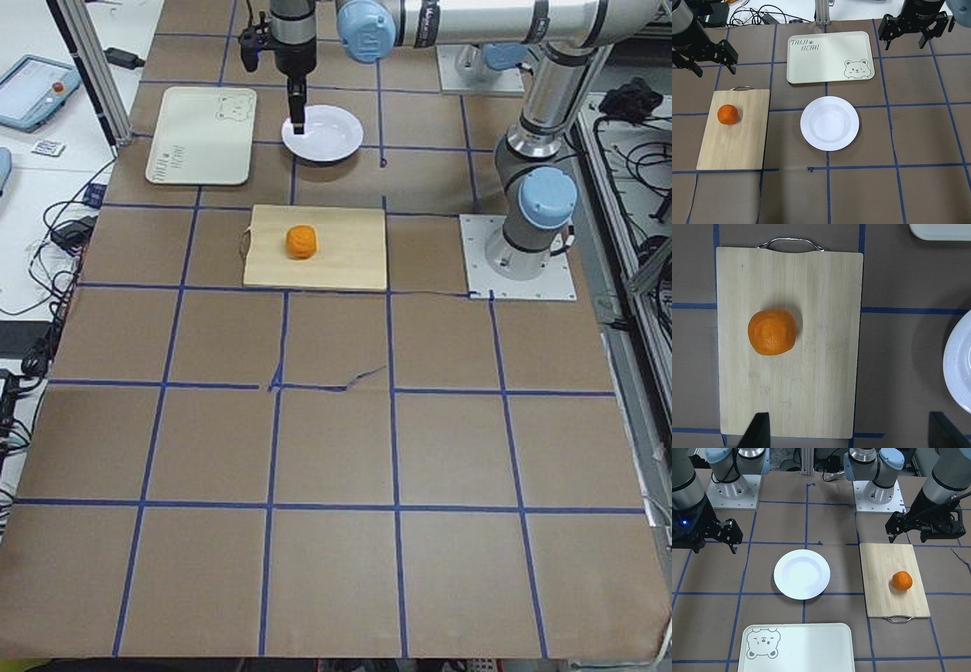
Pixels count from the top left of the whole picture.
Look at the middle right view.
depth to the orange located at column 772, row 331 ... 38.0 centimetres
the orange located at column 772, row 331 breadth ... 7.4 centimetres
